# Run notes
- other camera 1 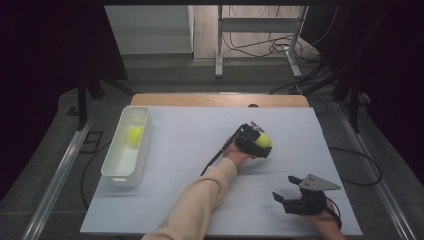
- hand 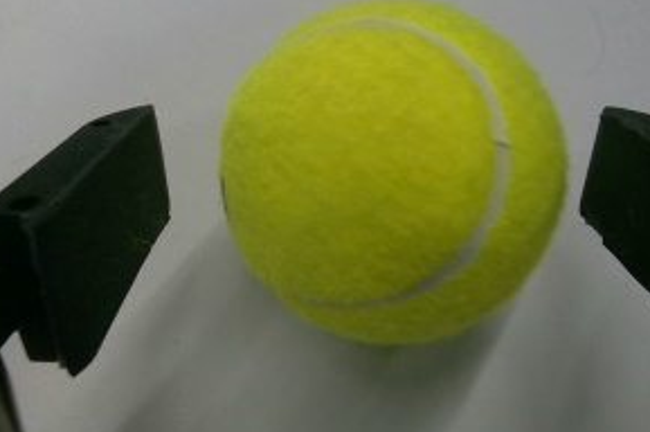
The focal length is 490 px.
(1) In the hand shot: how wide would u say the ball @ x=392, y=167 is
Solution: 2.3 in.
